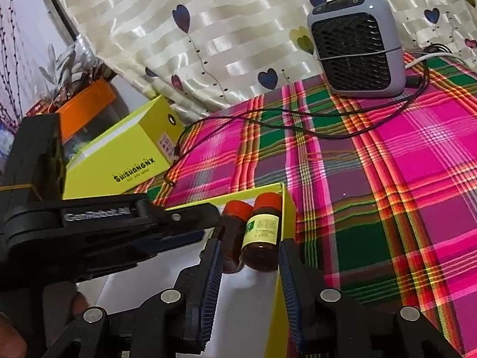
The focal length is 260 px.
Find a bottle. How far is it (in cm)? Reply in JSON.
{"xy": [262, 231], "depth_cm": 17.7}
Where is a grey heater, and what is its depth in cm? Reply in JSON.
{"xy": [354, 34], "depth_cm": 25.9}
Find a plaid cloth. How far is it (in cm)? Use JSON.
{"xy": [458, 211], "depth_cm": 14.6}
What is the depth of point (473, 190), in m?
0.149
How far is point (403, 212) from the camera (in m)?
0.171
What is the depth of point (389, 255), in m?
0.154
